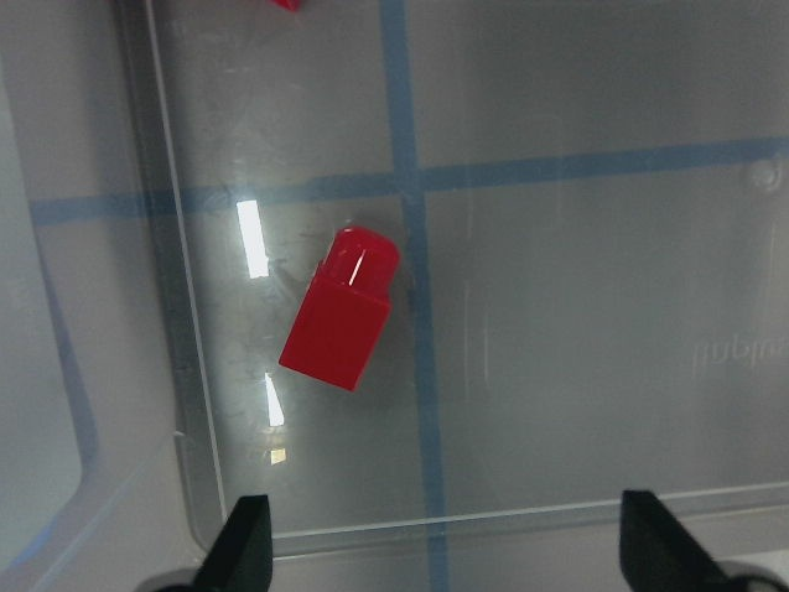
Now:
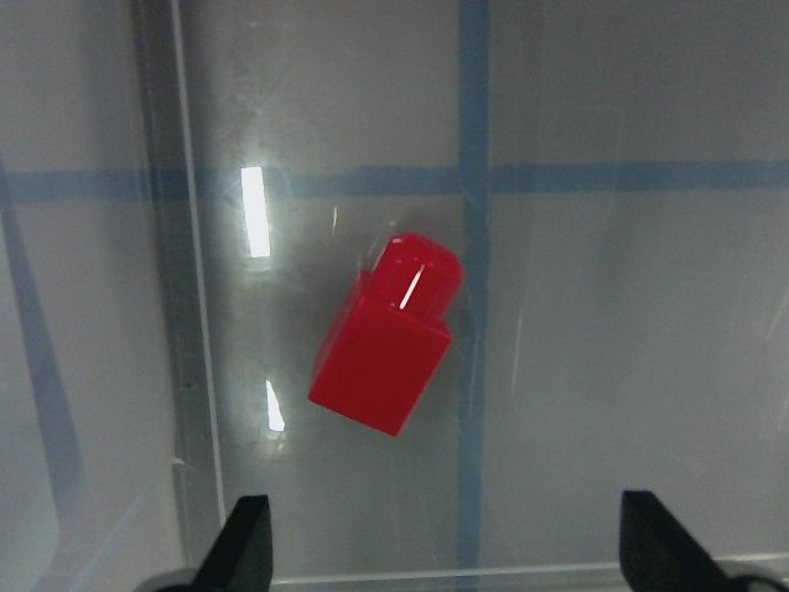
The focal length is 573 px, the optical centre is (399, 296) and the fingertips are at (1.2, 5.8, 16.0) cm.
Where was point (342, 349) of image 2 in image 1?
[304, 320]
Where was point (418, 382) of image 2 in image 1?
[367, 343]
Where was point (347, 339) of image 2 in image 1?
[308, 312]
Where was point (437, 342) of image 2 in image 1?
[379, 310]
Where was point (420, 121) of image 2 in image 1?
[359, 137]
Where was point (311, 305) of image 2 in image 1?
[283, 292]
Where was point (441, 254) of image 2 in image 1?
[379, 240]
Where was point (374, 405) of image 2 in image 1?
[333, 362]
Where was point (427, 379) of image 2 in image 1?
[375, 340]
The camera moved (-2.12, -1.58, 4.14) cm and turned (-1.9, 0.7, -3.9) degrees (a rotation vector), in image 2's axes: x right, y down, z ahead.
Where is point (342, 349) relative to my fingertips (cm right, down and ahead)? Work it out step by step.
Same point in image 1: (304, 320)
Lens distortion: small
Corrected for the turn = (304, 320) rotated by (1.9, -0.7, 3.9) degrees = (296, 294)
Parallax in y = 294 - 349 = -55 px
Pixels from centre = 294 - 296 = -2 px
Depth = (focal length * move down - pixels from centre * move ahead) / parallax = (573 * (-1.58) - (-2) * 4.14) / (-55) = (-905.34 - (-8.28)) / (-55) = -897.06 / (-55) = 16.3 cm
Right of the camera = (x - centre x) * depth / focal length = (342 - 399) * 16.3 / 573 = -1.6 cm
Down from the camera = (y - centre y) * depth / focal length = (349 - 296) * 16.3 / 573 = 1.5 cm
From the fingertips = (right, down, depth) - fingertips = (-1.6, 1.5, 16.3) - (1.2, 5.8, 16.0) = (-2.8, -4.3, 0.3) cm
Between the fingers? no
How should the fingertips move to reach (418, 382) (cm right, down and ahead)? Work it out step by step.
Same point in image 1: (367, 343)
Lens distortion: small
Corrected for the turn = (367, 343) rotated by (1.9, -0.7, 3.9) degrees = (358, 321)
Parallax in y = 321 - 382 = -61 px
Pixels from centre = 321 - 296 = 25 px
Depth = (focal length * move down - pixels from centre * move ahead) / parallax = (573 * (-1.58) - 25 * 4.14) / (-61) = (-905.34 - 103.5) / (-61) = -1008.84 / (-61) = 16.5 cm
Right of the camera = (x - centre x) * depth / focal length = (418 - 399) * 16.5 / 573 = 0.5 cm
Down from the camera = (y - centre y) * depth / focal length = (382 - 296) * 16.5 / 573 = 2.5 cm
From the fingertips = (right, down, depth) - fingertips = (0.5, 2.5, 16.5) - (1.2, 5.8, 16.0) = (-0.7, -3.3, 0.5) cm
Between the fingers? no
